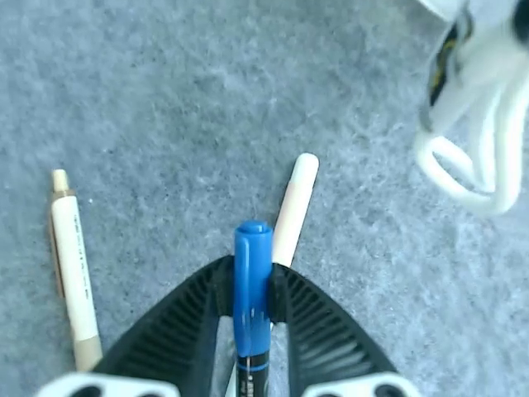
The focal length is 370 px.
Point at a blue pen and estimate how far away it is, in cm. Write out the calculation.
Location: (251, 274)
Edges: (233, 308), (267, 309)
Size in pixels = √((267 - 233)² + (309 - 308)²) = 34 px
True size ≈ 1.1 cm
Depth = focal length × true size / size in pixels = 370 × 1.1 / 34 = 12.0 cm
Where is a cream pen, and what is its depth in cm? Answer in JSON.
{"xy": [293, 208], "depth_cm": 17.7}
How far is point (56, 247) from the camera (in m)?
0.17
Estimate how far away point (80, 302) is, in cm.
16.5
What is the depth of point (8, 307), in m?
0.17
